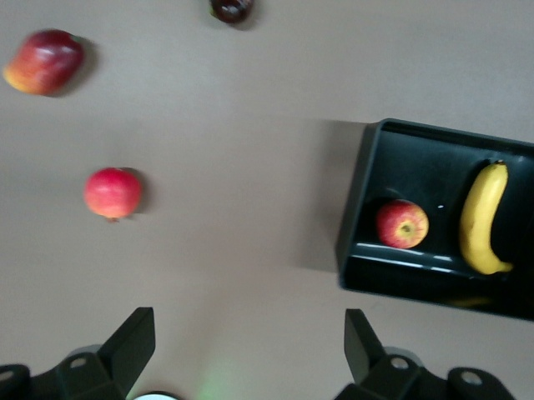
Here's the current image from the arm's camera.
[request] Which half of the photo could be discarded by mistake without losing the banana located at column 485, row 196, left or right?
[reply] left
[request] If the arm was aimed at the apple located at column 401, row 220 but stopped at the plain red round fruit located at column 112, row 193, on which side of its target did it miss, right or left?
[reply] left
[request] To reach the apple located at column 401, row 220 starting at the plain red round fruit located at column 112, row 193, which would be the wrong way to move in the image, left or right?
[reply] left
